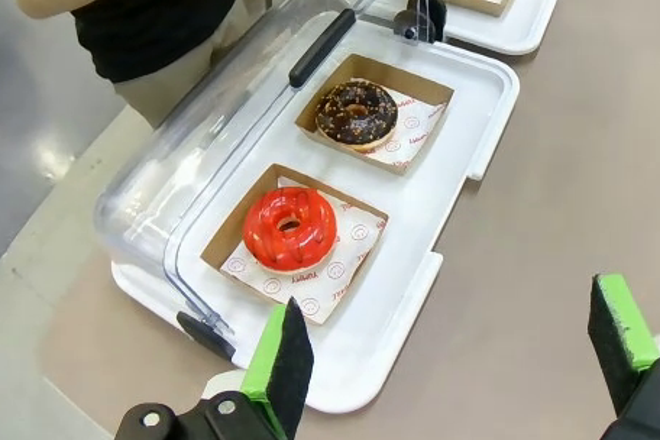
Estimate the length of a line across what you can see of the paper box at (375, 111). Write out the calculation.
Actual size ≈ 14.5 cm
Edges: (320, 89), (435, 135)
Size in the image = √((435 - 320)² + (135 - 89)²) = 124 px
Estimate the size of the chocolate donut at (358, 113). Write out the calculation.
Actual size ≈ 9.1 cm
Edges: (322, 99), (393, 128)
Size in the image = √((393 - 322)² + (128 - 99)²) = 77 px
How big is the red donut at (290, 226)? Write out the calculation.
Actual size ≈ 8.9 cm
Edges: (243, 230), (335, 230)
Size in the image = 335 - 243 = 92 px
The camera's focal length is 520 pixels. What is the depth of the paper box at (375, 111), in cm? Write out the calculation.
Depth = focal length × actual size / size in the image = 520 × 14.5 / 124 = 60.8 cm
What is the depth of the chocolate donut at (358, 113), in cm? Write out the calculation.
Depth = focal length × actual size / size in the image = 520 × 9.1 / 77 = 61.5 cm
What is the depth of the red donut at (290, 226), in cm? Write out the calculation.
Depth = focal length × actual size / size in the image = 520 × 8.9 / 92 = 50.3 cm
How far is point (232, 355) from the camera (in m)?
0.419
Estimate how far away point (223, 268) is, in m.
0.482
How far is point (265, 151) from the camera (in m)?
0.579
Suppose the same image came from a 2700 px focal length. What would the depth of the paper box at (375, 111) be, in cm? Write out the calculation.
Depth = focal length × actual size / size in the image = 2700 × 14.5 / 124 = 315.7 cm
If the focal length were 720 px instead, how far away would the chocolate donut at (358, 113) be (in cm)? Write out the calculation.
Depth = focal length × actual size / size in the image = 720 × 9.1 / 77 = 85.1 cm
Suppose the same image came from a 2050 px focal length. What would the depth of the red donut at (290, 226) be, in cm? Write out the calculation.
Depth = focal length × actual size / size in the image = 2050 × 8.9 / 92 = 198.3 cm
